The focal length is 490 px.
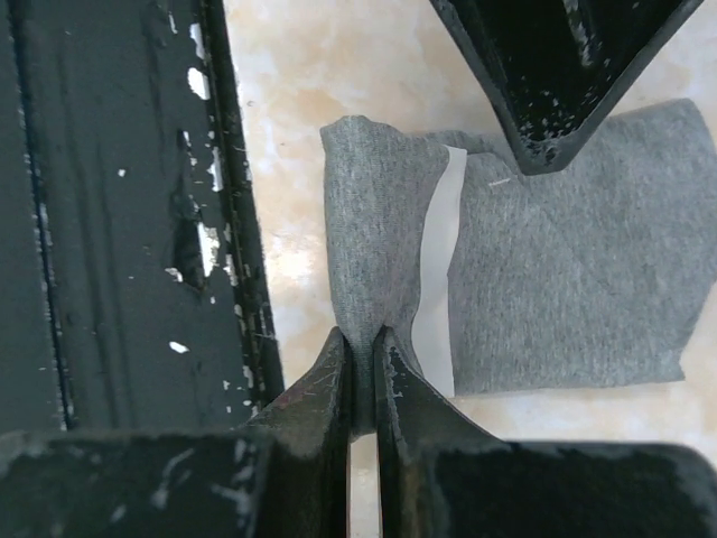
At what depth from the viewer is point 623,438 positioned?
18.5 centimetres

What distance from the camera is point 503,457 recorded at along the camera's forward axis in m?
0.032

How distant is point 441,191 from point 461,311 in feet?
0.145

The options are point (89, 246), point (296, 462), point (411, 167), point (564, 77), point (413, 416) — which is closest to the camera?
point (296, 462)

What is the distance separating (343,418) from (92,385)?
124 millimetres

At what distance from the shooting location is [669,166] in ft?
0.615

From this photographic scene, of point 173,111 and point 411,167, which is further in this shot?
point 173,111

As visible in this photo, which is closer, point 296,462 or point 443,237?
point 296,462

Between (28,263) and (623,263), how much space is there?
0.703 feet

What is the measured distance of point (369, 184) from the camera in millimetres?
136

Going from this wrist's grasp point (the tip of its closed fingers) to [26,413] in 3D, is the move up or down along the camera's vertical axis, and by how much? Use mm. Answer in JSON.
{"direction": "down", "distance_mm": 26}

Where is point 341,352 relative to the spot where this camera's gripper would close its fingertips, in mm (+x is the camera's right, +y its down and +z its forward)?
(-7, -1, -29)

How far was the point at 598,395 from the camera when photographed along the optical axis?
0.607 ft

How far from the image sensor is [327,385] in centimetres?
9.8

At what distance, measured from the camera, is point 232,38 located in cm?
18.3

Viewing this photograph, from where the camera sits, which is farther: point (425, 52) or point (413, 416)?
point (425, 52)

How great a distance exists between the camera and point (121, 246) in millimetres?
172

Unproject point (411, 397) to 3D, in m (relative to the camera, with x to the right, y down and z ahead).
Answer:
(0.010, 0.024, 0.091)

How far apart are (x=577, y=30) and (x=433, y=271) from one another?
86 millimetres

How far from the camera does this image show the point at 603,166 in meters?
0.185

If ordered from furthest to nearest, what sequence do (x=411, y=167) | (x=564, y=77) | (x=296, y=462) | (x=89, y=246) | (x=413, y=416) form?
1. (x=89, y=246)
2. (x=411, y=167)
3. (x=564, y=77)
4. (x=413, y=416)
5. (x=296, y=462)

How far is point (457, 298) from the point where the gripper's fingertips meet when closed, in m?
0.044

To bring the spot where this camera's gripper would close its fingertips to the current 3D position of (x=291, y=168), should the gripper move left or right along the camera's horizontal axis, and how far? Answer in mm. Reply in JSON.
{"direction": "left", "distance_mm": 28}

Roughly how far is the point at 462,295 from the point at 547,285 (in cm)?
3.4

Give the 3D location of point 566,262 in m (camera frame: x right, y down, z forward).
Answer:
(0.080, -0.002, 0.181)

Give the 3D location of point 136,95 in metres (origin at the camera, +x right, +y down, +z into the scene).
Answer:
(-0.079, -0.062, 0.176)

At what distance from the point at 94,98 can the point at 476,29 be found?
0.454 feet
